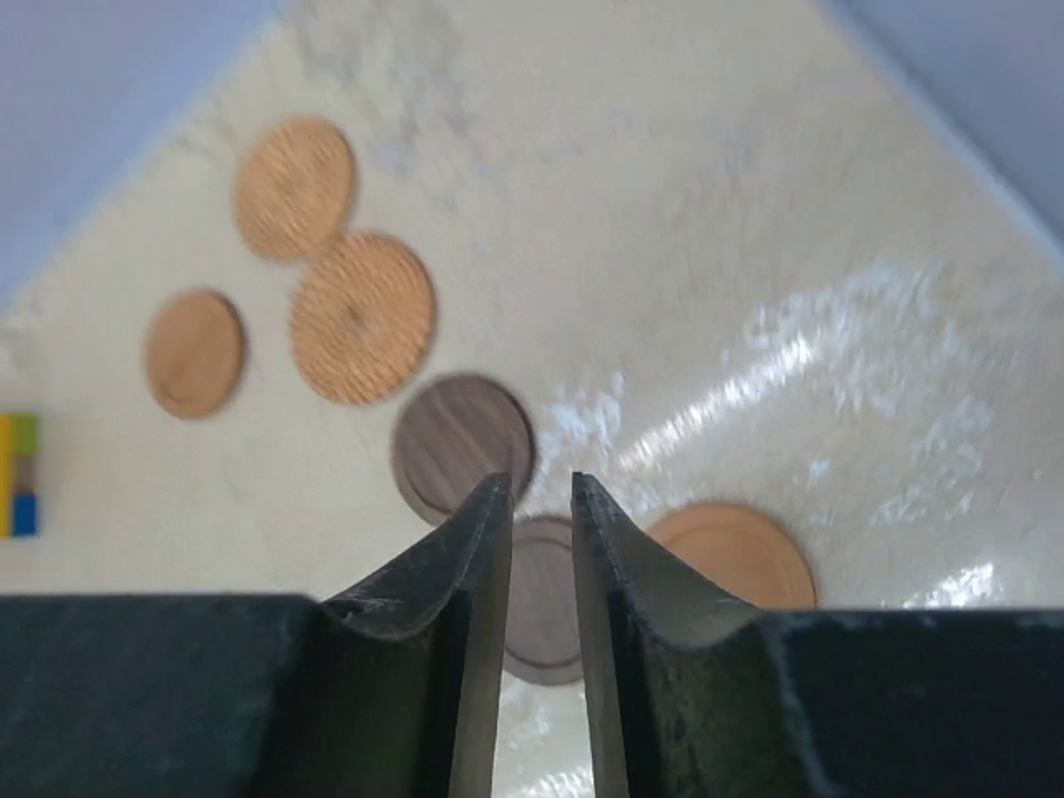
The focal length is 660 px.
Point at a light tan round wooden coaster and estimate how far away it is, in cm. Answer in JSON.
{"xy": [363, 306], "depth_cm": 40.6}
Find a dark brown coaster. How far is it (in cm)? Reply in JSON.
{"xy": [463, 431], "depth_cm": 37.4}
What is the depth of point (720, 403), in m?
0.33
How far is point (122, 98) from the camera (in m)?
0.48
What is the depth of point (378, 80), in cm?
41.8
